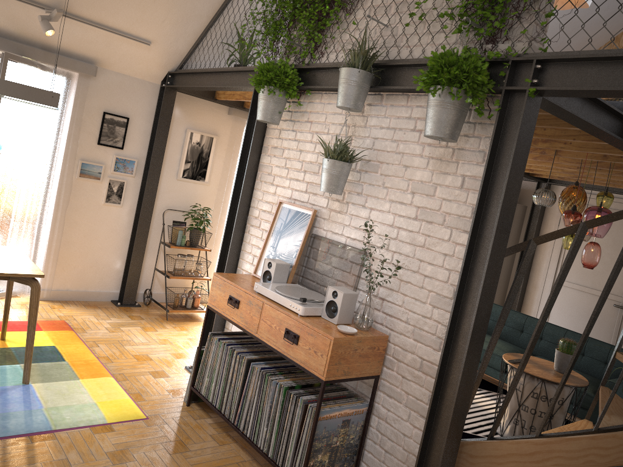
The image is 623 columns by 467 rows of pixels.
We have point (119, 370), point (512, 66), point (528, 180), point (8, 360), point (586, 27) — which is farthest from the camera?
point (528, 180)

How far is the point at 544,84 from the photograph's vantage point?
8.23 feet

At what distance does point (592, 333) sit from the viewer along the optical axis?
6.68m

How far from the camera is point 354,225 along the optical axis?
3.39 meters

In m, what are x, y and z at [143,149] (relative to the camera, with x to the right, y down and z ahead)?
(-1.78, -0.64, 5.72)

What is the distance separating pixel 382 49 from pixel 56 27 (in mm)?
3154

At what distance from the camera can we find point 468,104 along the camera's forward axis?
269 centimetres

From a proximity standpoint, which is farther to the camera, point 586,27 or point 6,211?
point 586,27

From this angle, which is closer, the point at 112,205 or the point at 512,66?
the point at 512,66

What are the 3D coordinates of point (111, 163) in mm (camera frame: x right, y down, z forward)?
(-2057, -480, 5532)

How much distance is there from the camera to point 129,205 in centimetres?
573

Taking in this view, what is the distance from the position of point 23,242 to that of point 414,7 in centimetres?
415

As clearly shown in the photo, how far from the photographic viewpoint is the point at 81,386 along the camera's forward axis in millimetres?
3675

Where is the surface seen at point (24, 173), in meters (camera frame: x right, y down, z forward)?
(-2.68, -0.35, 5.03)

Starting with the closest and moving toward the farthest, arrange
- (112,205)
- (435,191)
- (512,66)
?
(512,66) → (435,191) → (112,205)

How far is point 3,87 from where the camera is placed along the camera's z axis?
11.4 ft

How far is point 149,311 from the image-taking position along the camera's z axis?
18.8 ft

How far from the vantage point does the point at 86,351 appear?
14.0 feet

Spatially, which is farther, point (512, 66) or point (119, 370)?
point (119, 370)

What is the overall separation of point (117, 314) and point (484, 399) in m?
3.72

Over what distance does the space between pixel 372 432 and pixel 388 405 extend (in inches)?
8.0

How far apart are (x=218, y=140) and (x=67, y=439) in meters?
3.83

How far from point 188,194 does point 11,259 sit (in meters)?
2.56
